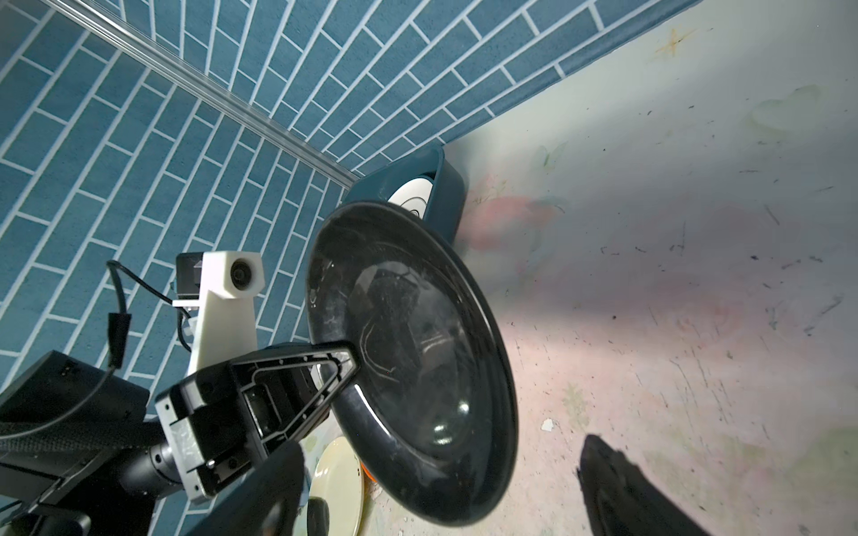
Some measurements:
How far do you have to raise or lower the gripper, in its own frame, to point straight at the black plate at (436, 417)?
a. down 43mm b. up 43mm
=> a.
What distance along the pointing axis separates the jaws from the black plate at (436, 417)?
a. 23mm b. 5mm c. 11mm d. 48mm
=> d.
